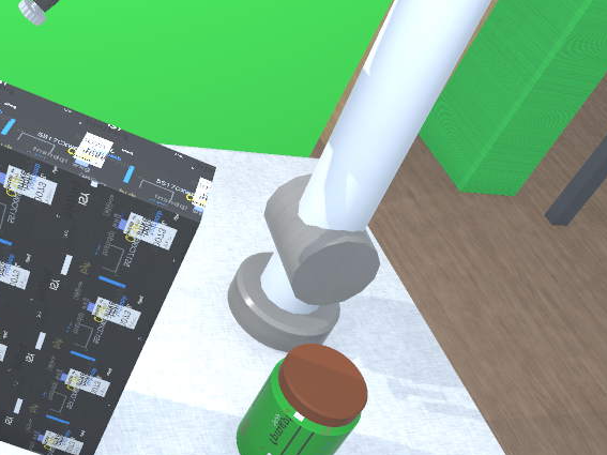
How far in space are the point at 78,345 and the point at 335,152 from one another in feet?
0.926

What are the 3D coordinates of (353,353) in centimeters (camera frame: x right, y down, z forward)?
(5.2, 13.1, 86.9)

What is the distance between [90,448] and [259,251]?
1.159 ft

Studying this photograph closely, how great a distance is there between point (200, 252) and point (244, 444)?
0.820 feet

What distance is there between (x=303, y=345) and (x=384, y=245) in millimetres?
1834

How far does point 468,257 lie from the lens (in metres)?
2.652

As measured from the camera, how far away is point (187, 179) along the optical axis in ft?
1.689

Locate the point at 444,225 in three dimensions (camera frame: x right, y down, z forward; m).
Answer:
(0.458, -0.007, 2.737)

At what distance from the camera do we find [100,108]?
39.21 inches

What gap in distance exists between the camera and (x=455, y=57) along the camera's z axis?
657 millimetres

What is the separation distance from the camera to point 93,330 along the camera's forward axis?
550 mm

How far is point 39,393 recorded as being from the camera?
592 mm

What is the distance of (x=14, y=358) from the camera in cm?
57.2

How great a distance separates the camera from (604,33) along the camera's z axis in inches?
103.59

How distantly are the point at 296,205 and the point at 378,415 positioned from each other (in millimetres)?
222

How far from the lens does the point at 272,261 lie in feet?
2.687

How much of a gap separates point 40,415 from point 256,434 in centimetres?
17.6

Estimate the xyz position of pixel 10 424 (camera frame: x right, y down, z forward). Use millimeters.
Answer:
(-219, 147, 616)
